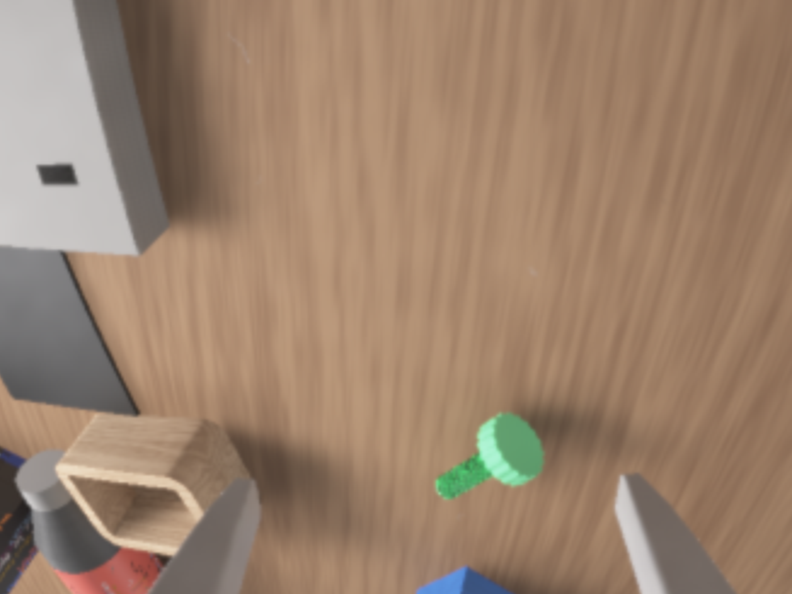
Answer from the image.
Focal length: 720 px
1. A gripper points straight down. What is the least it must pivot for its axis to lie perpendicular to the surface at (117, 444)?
90 deg
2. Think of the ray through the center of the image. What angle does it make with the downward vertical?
38 deg
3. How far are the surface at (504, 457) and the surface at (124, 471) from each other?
6.0 inches
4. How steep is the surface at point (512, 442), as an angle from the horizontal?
90 deg
